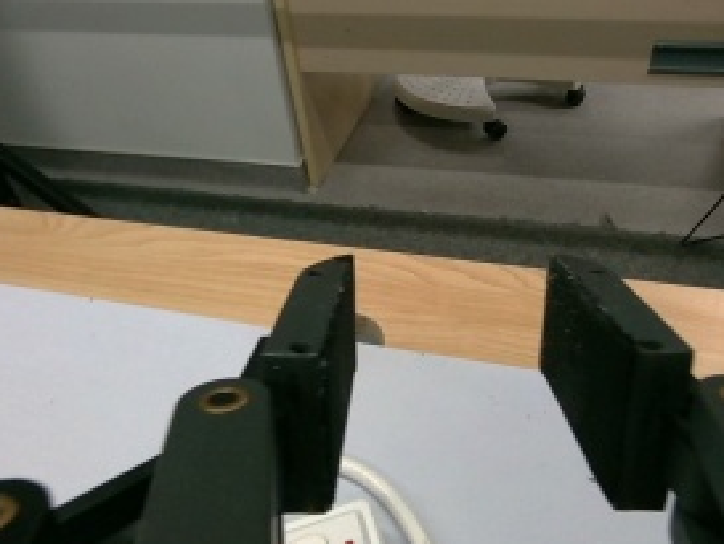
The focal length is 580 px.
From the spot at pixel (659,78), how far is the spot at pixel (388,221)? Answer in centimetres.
70.3 cm
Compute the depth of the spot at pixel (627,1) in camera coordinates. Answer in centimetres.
110.9 cm
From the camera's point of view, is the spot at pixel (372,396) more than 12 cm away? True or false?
true
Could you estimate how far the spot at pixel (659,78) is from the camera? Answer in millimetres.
1189 mm
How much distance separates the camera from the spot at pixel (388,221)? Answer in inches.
58.5 in
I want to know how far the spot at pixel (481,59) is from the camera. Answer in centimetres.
128.0 cm
